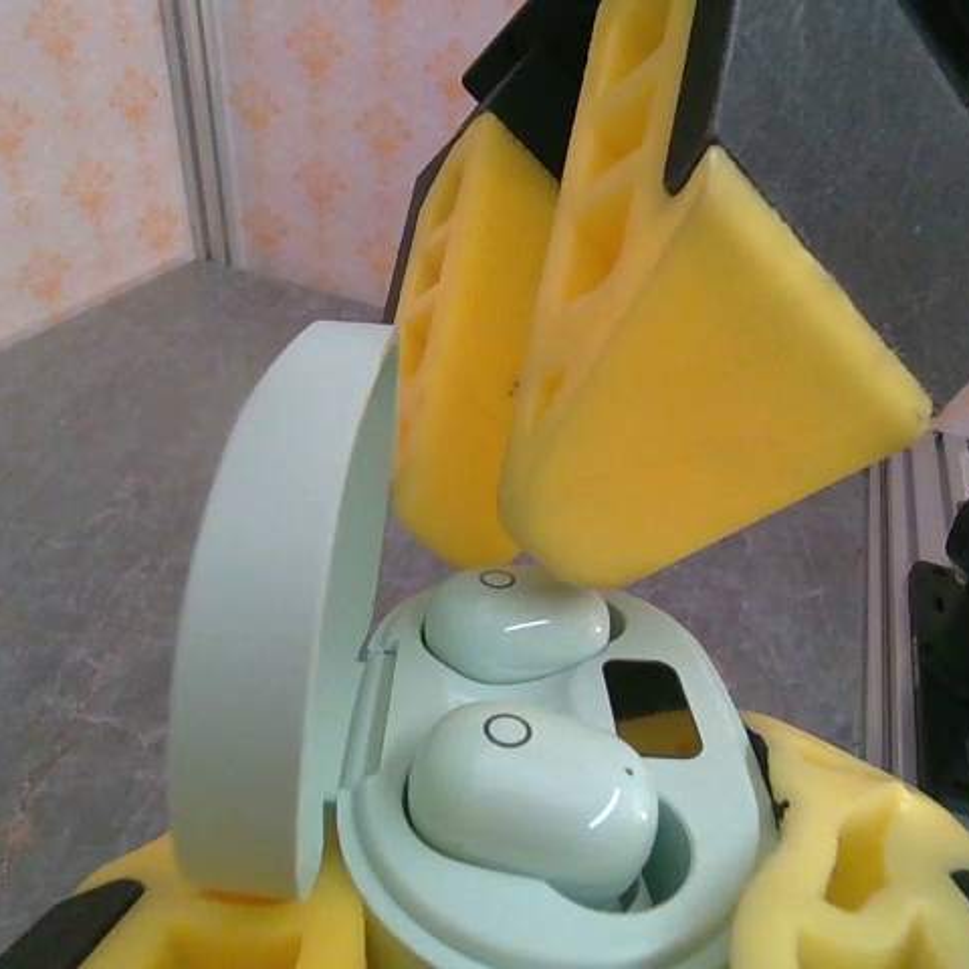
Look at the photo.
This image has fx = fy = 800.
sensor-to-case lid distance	2.1 inches.
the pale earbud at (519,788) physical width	0.5 inches.
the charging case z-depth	2.1 inches.
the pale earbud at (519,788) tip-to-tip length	0.8 inches.
